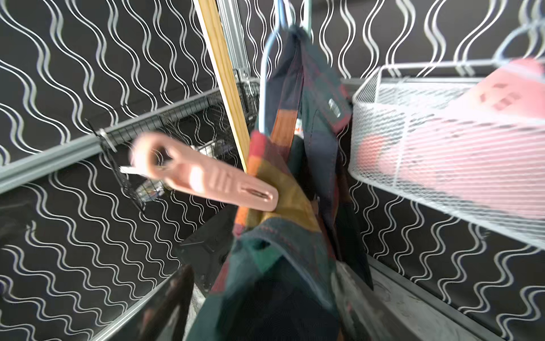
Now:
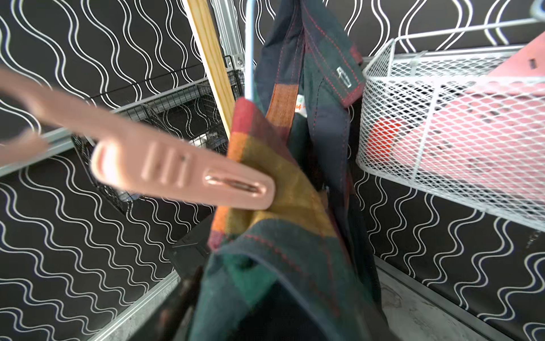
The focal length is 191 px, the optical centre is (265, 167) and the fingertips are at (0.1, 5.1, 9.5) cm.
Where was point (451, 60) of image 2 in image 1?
[427, 88]
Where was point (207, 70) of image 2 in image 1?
[222, 90]
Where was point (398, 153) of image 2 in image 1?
[381, 164]
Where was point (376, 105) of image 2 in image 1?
[363, 125]
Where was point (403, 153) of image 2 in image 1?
[385, 164]
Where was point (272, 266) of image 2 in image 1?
[278, 245]
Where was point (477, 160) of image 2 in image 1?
[441, 172]
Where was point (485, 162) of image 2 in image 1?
[447, 174]
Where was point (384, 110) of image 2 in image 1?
[369, 129]
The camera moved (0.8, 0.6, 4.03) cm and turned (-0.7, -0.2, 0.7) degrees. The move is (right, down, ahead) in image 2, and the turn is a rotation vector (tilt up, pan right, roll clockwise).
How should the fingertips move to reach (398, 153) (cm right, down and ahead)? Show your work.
In image 1: (381, 164)
Lens distortion: small
With the camera's turn undone = (381, 164) rotated by (0.7, 0.2, -0.7) degrees = (382, 160)
Disparity in x = 382 - 398 = -16 px
Pixels from centre = 382 - 265 = 117 px
Depth = (focal length * move right - pixels from centre * move ahead) / disparity = (191 * 0.8 - 117 * 4.03) / (-16) = (152.8 - 471.51) / (-16) = -318.71 / (-16) = 19.9 cm
Right of the camera = (x - centre x) * depth / focal length = (398 - 265) * 19.9 / 191 = 13.9 cm
Down from the camera = (y - centre y) * depth / focal length = (153 - 167) * 19.9 / 191 = -1.5 cm
From the fingertips = (right, down, depth) - fingertips = (13.9, -1.5, 19.9) - (0.1, 5.1, 9.5) = (13.8, -6.6, 10.4) cm
Is that point where the fingertips would close? no
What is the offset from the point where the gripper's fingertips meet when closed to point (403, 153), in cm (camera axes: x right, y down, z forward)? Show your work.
In image 1: (385, 164)
Lens distortion: small
With the camera's turn undone = (385, 164) rotated by (0.7, 0.2, -0.7) degrees = (386, 160)
Disparity in x = 386 - 403 = -17 px
Pixels from centre = 386 - 265 = 121 px
Depth = (focal length * move right - pixels from centre * move ahead) / disparity = (191 * 0.8 - 121 * 4.03) / (-17) = (152.8 - 487.63) / (-17) = -334.83 / (-17) = 19.7 cm
Right of the camera = (x - centre x) * depth / focal length = (403 - 265) * 19.7 / 191 = 14.2 cm
Down from the camera = (y - centre y) * depth / focal length = (153 - 167) * 19.7 / 191 = -1.4 cm
From the fingertips = (right, down, depth) - fingertips = (14.2, -1.4, 19.7) - (0.1, 5.1, 9.5) = (14.1, -6.5, 10.2) cm
Is that point where the fingertips would close? no
